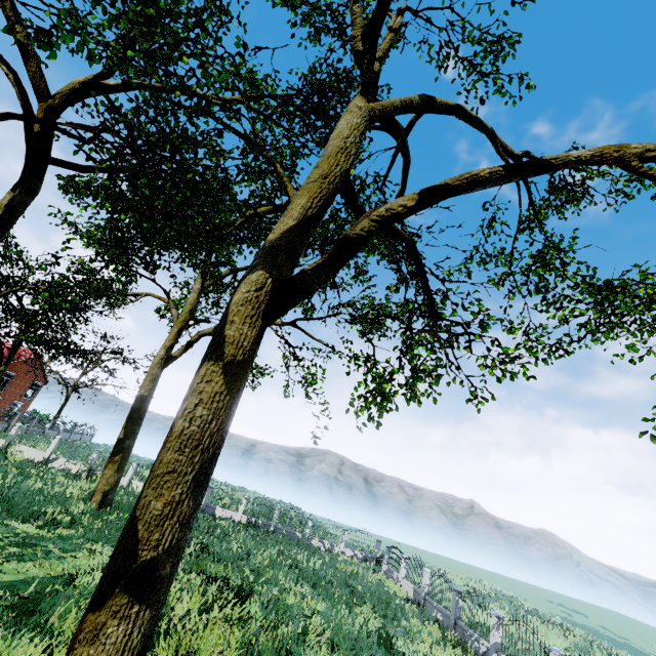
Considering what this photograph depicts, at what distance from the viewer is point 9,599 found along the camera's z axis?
29.2 feet

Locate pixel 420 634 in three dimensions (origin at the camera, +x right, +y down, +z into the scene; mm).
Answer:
(4326, 14317, 15297)

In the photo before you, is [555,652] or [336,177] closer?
[336,177]

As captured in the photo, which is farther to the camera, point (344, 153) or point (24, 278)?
point (24, 278)

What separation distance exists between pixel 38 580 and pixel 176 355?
1405 cm

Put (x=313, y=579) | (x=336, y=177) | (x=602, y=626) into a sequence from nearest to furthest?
(x=336, y=177) → (x=313, y=579) → (x=602, y=626)

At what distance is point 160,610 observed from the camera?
417 cm

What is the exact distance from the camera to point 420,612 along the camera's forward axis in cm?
2011

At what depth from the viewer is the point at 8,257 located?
15664 millimetres

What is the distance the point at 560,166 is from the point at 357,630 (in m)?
17.6

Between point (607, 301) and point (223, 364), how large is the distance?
17.6 metres

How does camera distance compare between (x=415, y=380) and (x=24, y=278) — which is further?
(x=24, y=278)

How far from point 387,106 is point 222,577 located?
1919 centimetres

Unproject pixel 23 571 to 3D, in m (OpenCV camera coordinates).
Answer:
(-9.75, 7.78, 10.48)

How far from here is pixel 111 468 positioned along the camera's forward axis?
19.5 m

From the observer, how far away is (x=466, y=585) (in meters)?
32.7

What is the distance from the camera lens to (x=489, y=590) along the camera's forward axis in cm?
3412

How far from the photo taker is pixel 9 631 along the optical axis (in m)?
7.52

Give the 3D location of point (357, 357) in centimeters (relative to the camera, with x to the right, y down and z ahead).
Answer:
(233, 233, 2619)

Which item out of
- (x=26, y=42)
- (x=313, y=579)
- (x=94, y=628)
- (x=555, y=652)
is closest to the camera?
(x=94, y=628)

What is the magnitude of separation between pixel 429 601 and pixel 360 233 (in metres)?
23.6

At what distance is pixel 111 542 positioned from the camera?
1486 cm

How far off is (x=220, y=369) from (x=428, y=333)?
5987 mm
